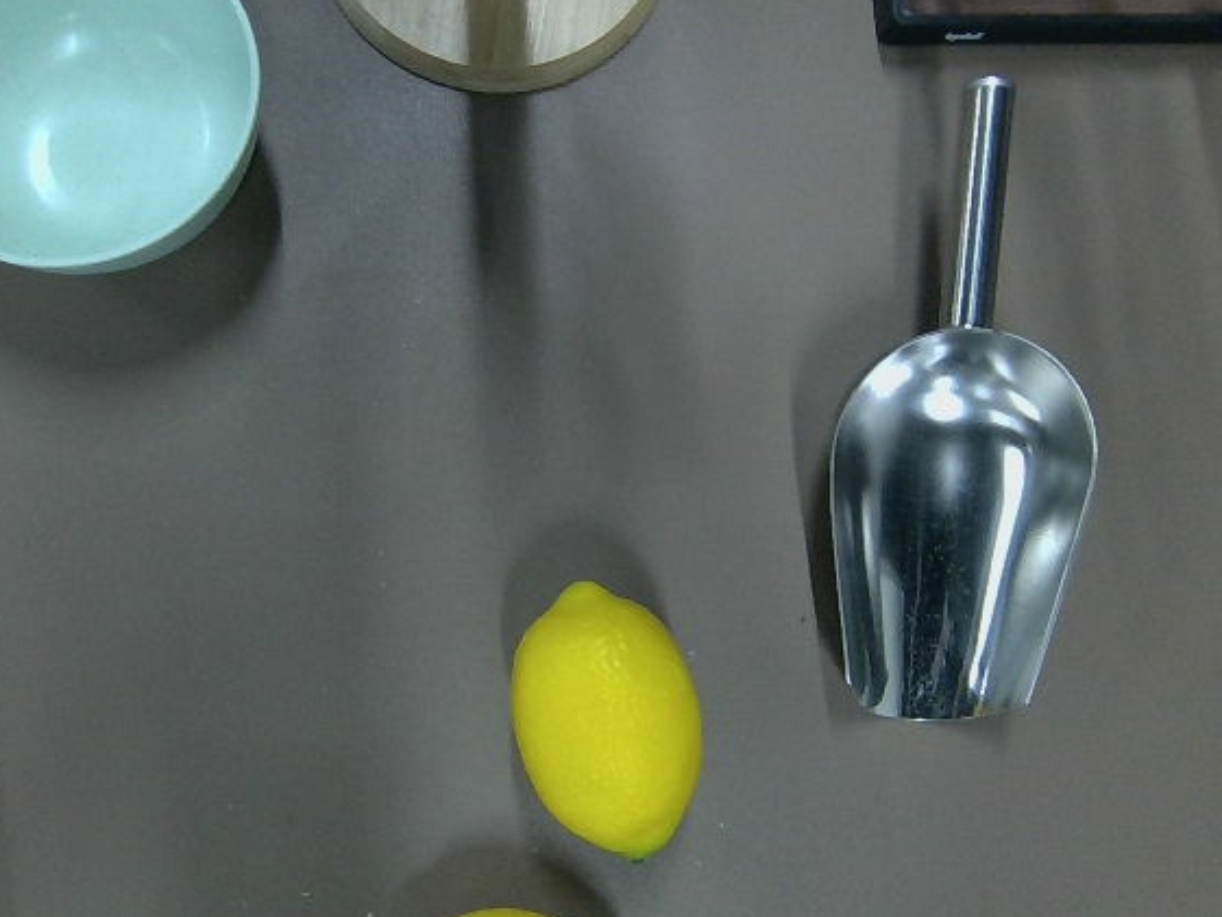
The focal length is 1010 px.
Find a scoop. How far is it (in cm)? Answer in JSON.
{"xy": [961, 506], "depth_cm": 37.2}
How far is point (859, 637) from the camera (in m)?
0.376
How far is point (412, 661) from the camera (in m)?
0.382
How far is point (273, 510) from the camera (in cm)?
38.8
